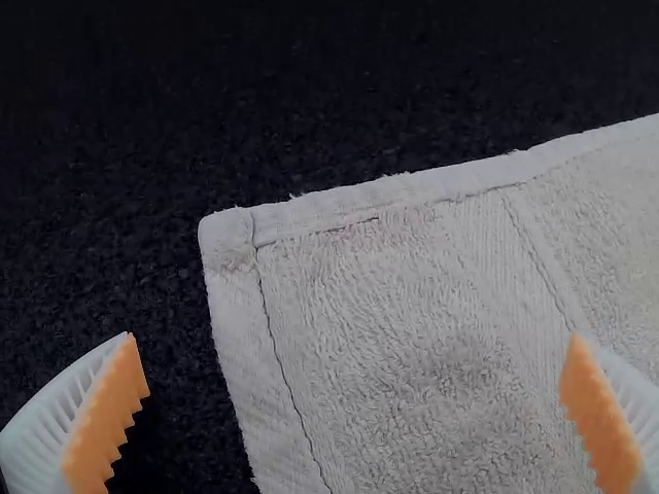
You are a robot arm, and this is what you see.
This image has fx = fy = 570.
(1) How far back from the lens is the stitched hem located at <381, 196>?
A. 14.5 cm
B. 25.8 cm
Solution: A
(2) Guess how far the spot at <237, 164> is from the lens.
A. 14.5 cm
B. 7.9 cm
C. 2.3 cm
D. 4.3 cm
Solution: A
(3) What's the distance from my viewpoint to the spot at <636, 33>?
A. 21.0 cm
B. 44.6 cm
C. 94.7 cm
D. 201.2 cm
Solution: A
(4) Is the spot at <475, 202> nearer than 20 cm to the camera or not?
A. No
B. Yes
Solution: B
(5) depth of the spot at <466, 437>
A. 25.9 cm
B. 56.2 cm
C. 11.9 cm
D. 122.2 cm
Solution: C
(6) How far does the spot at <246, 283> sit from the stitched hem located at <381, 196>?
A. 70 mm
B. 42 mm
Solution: B
